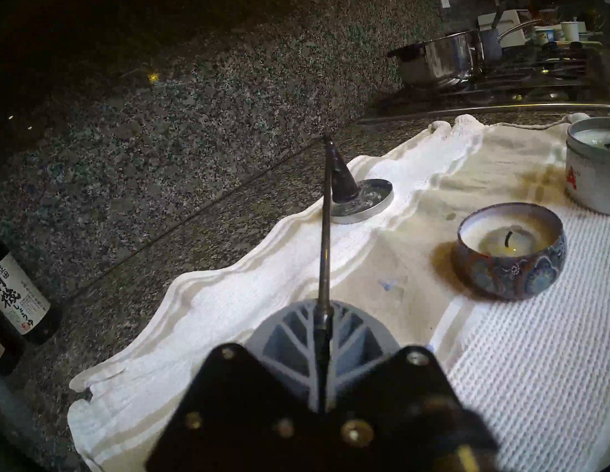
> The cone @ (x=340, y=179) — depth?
22.6cm
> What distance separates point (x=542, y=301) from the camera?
12.9cm
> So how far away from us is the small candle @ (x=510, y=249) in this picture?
14.0cm
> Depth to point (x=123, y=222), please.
44.4cm
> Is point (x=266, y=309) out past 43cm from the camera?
No
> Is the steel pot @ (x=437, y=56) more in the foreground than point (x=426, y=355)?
No
